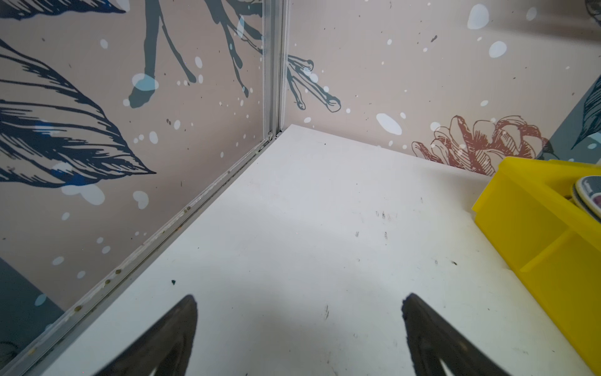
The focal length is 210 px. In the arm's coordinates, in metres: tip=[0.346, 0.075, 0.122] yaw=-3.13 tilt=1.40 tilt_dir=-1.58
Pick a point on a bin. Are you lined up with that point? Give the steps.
Bin: at (533, 234)
Going straight down, the gripper lands: below the picture
Offset right in the picture ≈ 0.273 m
Offset up in the picture ≈ 0.109 m
Picture right, in the arm's axes = (cos(yaw), sin(yaw)) = (cos(-3.13), sin(-3.13)) = (-1.000, -0.012)
Picture up, in the arm's axes = (-sin(yaw), cos(yaw)) = (0.012, -1.000)
Move = offset right × picture right + offset up × picture up = 0.273 × (-1.000, -0.012) + 0.109 × (0.012, -1.000) = (-0.272, -0.112) m
New position = tip + move = (0.346, 0.075) + (-0.272, -0.112) = (0.074, -0.037) m
Distance to move = √((-0.272)² + (-0.112)²) = 0.294 m
Lined up (within 0.02 m)? 0.294 ≥ 0.02, so no
